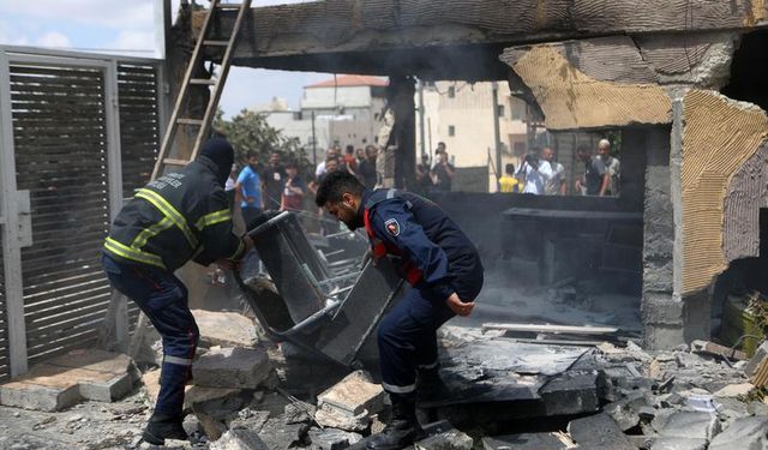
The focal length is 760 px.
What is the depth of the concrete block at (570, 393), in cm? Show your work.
Edges: (540, 393), (599, 393)
Actual size ≈ 37.7 cm
Size in pixels = 599 − 540 = 59 px
Depth = focal length × actual size / size in pixels = 760 × 37.7 / 59 = 485.6 cm
